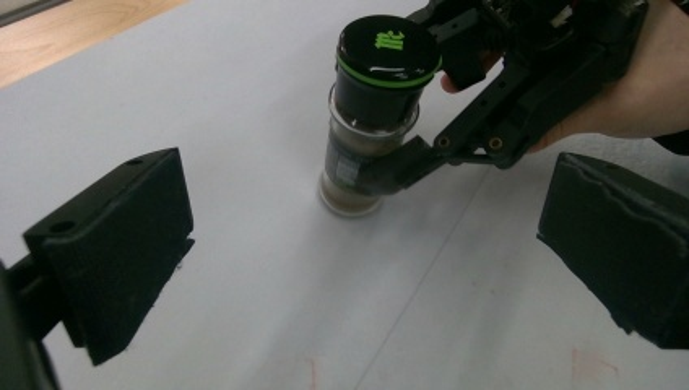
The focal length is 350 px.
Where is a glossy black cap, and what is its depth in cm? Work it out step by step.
Pixel: (389, 54)
Edges: (339, 69), (435, 73)
Span in the image = √((435 − 339)² + (73 − 69)²) = 96 px
True span ≈ 3.6 cm
Distance from the camera = focal length × true span ÷ span in the image = 350 × 3.6 ÷ 96 = 13.1 cm
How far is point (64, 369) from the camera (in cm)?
15.7
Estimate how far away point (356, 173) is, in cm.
17.8
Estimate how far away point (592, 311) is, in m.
0.203
